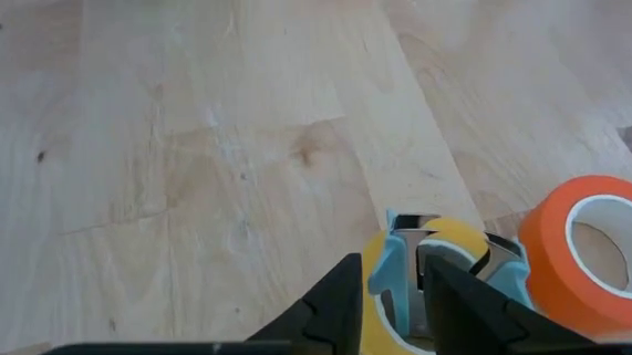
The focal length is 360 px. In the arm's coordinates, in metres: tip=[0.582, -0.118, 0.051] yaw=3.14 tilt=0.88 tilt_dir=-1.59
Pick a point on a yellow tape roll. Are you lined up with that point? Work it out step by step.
Yellow tape roll: pixel (412, 336)
Spot straight below the gripper: (386, 278)
Gap right in the picture ~ 0.010 m
Gap up in the picture ~ -0.017 m
Picture right, in the arm's axes = (cos(yaw), sin(yaw)) = (cos(3.14), sin(3.14)) = (-1.000, 0.002)
Picture up, in the arm's axes = (-sin(yaw), cos(yaw)) = (-0.002, -1.000)
Move = gap right * picture right + gap up * picture up = 0.010 * (-1.000, 0.002) + (-0.017) * (-0.002, -1.000) = (-0.010, 0.017) m
Goal = tip + move = (0.582, -0.118) + (-0.010, 0.017) = (0.572, -0.101) m
Length of the move = sqrt((-0.010)**2 + 0.017**2) = 0.01972 m
Lined up (within 0.02 m)? 0.01972 < 0.02, so yes
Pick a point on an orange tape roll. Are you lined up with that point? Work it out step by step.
Orange tape roll: pixel (611, 253)
Spot straight below the gripper: (386, 278)
Gap right in the picture ~ 0.106 m
Gap up in the picture ~ 0.022 m
Picture right, in the arm's axes = (cos(yaw), sin(yaw)) = (cos(3.14), sin(3.14)) = (-1.000, 0.002)
Picture up, in the arm's axes = (-sin(yaw), cos(yaw)) = (-0.002, -1.000)
Move = gap right * picture right + gap up * picture up = 0.106 * (-1.000, 0.002) + 0.022 * (-0.002, -1.000) = (-0.106, -0.022) m
Goal = tip + move = (0.582, -0.118) + (-0.106, -0.022) = (0.476, -0.140) m
Length of the move = sqrt((-0.106)**2 + (-0.022)**2) = 0.108 m
Lined up (within 0.02 m)? 0.108 >= 0.02, so no
